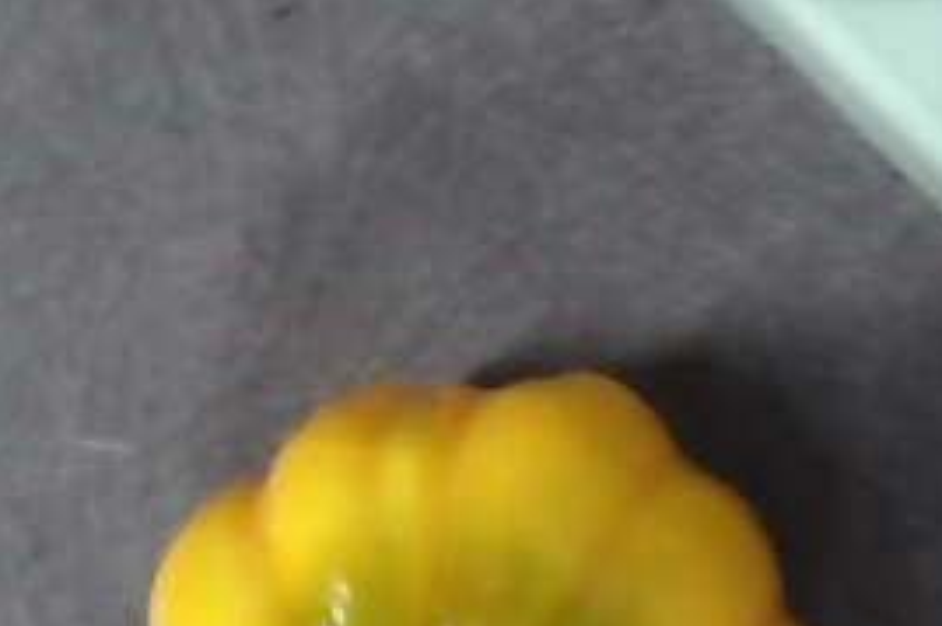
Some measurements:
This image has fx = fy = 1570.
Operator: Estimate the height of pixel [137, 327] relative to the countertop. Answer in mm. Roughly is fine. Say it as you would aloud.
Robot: zero millimetres
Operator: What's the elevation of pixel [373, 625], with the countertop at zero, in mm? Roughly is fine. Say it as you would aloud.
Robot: fifty millimetres
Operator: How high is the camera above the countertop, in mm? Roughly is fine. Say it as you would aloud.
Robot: two hundred six millimetres
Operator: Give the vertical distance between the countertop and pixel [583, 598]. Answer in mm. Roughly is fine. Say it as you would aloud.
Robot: forty-nine millimetres
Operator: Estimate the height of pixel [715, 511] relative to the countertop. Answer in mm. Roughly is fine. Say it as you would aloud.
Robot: thirty-seven millimetres
